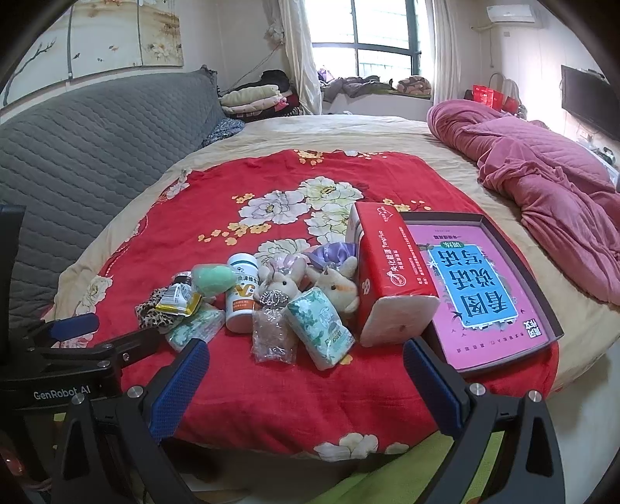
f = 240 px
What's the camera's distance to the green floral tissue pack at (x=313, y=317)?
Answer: Roughly 22.4 cm
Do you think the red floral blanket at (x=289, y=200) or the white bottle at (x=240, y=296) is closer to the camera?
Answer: The white bottle
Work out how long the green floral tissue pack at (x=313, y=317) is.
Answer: Roughly 7.5 cm
